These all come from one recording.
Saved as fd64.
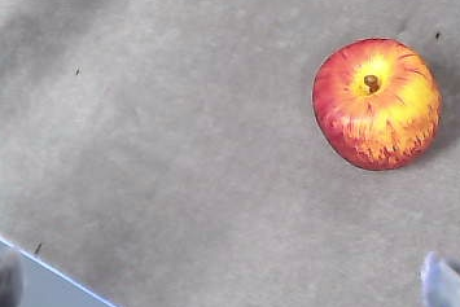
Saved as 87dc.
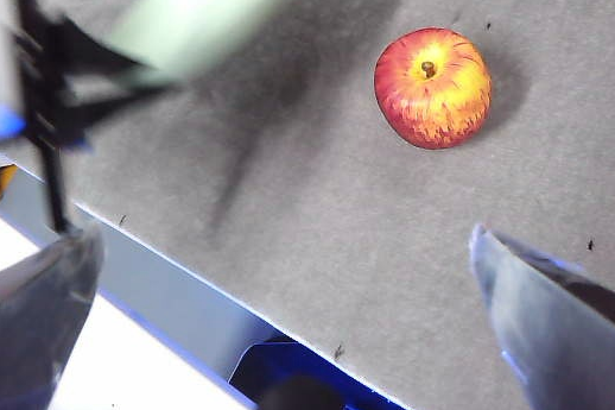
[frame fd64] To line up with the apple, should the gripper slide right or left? right
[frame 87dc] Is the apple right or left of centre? right
